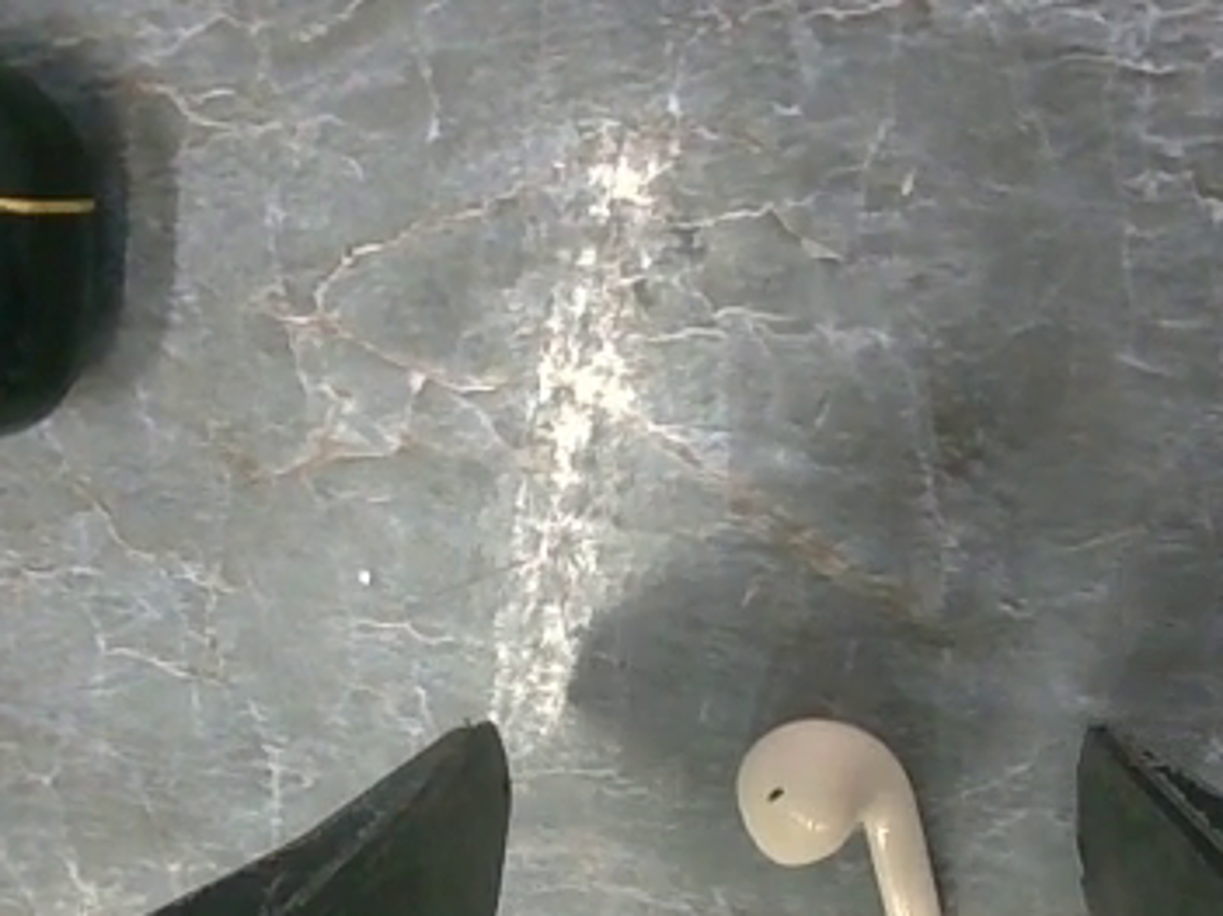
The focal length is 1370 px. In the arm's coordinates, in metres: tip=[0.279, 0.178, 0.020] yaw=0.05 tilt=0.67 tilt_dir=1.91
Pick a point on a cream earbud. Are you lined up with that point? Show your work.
Cream earbud: pixel (820, 781)
Spot straight below the gripper: (791, 763)
Error right in the picture ≈ 0.003 m
Error up in the picture ≈ -0.001 m
Picture right, in the arm's axes = (cos(yaw), sin(yaw)) = (cos(0.05), sin(0.05)) = (0.999, 0.050)
Picture up, in the arm's axes = (-sin(yaw), cos(yaw)) = (-0.050, 0.999)
Move = error right * picture right + error up * picture up = 0.003 * (0.999, 0.050) + (-0.001) * (-0.050, 0.999) = (0.003, -0.001) m
New position = tip + move = (0.279, 0.178) + (0.003, -0.001) = (0.282, 0.177) m
Distance to move = sqrt(0.003^2 + (-0.001)^2) = 0.003 m
Lined up (within 0.02 m)? 0.003 < 0.02, so yes
